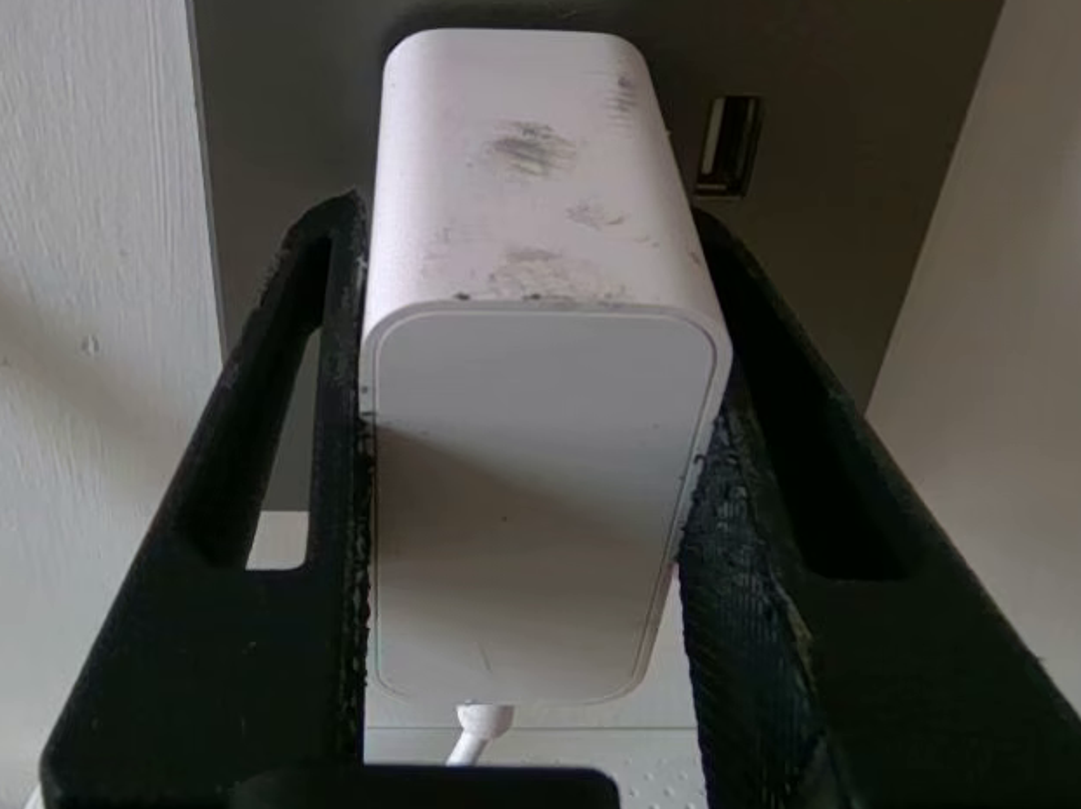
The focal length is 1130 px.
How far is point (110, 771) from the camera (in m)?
0.066
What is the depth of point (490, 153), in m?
0.106
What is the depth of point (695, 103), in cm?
12.7
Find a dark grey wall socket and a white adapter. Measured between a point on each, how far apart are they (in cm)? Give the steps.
Dark grey wall socket: at (340, 7), depth ≈ 12.0 cm
White adapter: at (533, 334), depth ≈ 9.2 cm
Gap across the image ≈ 3.8 cm
Depth gap = 12.0 − 9.2 = 2.8 cm
Total distance = √(gap across the image² + depth gap²) = √(3.8² + 2.8²) = 4.7 cm
